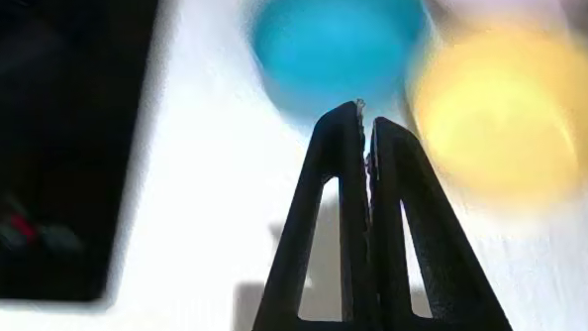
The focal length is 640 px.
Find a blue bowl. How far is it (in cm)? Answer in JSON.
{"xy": [338, 27], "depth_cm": 44.7}
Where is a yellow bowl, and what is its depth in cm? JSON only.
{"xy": [518, 109], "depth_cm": 42.1}
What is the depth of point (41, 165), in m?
0.413
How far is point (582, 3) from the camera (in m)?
0.454
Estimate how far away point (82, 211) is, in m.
0.398
